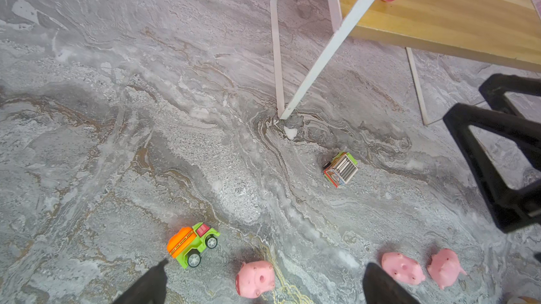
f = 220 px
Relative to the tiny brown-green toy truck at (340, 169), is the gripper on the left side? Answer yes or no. Yes
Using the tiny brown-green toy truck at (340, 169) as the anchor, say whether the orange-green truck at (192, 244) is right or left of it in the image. left
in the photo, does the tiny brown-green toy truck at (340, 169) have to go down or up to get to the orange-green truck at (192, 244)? down
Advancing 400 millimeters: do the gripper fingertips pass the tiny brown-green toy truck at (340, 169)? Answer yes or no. Yes
